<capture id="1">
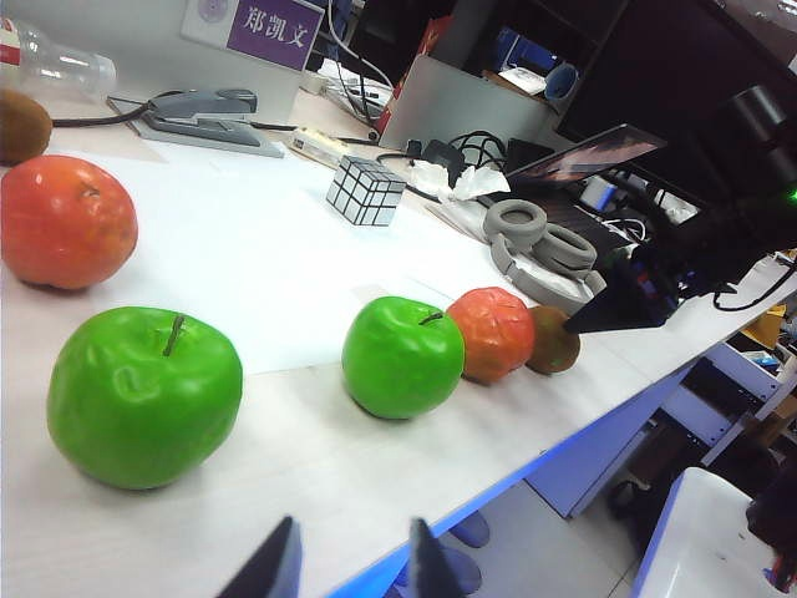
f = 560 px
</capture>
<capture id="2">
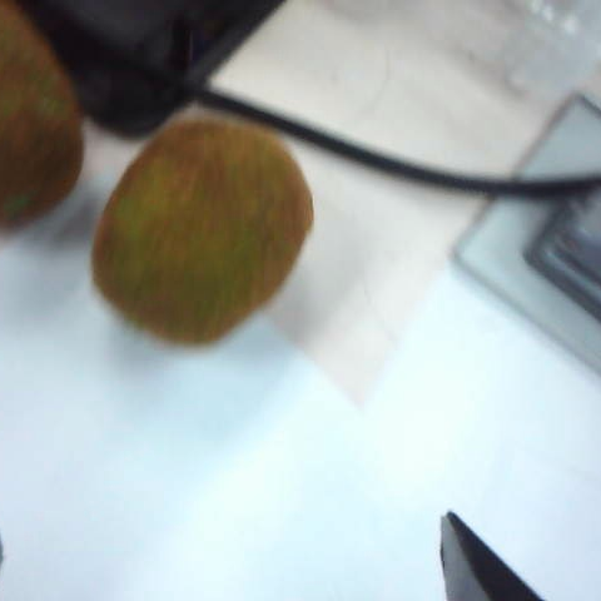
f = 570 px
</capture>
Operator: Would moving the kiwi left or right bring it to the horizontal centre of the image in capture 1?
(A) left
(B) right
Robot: (B)
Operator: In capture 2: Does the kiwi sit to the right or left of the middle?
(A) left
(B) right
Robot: (A)
